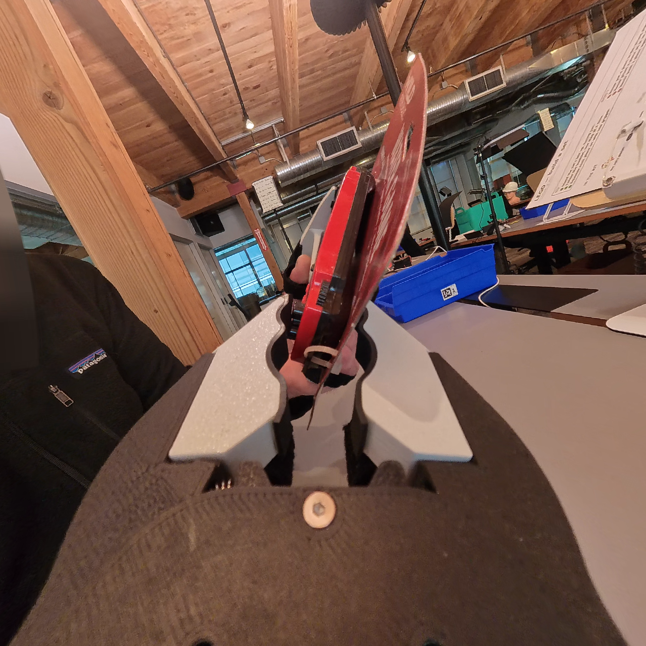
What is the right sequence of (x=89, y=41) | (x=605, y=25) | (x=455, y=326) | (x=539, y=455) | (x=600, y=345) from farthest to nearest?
1. (x=605, y=25)
2. (x=89, y=41)
3. (x=455, y=326)
4. (x=600, y=345)
5. (x=539, y=455)

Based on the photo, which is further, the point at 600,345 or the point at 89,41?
the point at 89,41

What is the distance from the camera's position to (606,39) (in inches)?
172.43

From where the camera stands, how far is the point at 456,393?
79mm

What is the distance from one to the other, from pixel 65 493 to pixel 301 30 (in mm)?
4307

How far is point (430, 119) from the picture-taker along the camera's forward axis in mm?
4680

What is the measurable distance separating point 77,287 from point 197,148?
486.0 centimetres

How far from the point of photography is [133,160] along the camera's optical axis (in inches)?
153.98

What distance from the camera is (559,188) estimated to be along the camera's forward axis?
40.4 centimetres

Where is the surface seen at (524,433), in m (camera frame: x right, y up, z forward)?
(0.192, -0.105, 0.258)

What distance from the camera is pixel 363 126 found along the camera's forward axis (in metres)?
4.868

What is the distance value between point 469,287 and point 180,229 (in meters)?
5.316

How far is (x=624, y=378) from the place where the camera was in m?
0.270

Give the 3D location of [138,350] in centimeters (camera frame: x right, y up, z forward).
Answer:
(-28.0, -4.2, 41.2)

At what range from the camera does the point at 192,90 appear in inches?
125.60

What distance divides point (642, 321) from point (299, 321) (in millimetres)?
457

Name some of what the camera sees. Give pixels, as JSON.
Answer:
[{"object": "red card tag", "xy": [395, 195]}]
